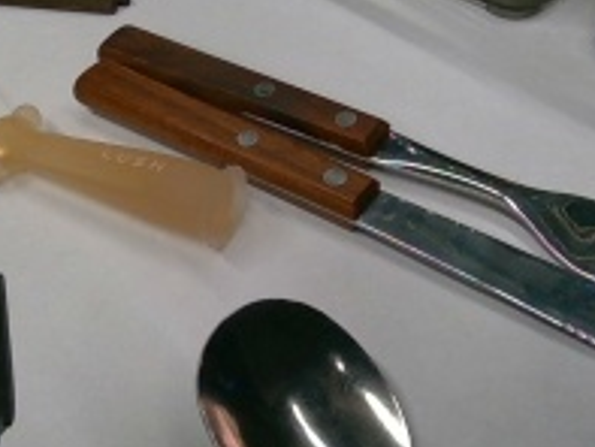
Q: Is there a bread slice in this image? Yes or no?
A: No.
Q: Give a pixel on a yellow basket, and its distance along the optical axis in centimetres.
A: I can't answer that: there isn't a yellow basket in the photo.
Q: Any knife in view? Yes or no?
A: Yes.
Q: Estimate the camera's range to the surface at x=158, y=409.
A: That's 13.7 centimetres.
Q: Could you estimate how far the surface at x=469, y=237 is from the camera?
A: 15.9 centimetres or so.
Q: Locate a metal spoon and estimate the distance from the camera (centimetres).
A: x=312, y=433, 11.9 centimetres
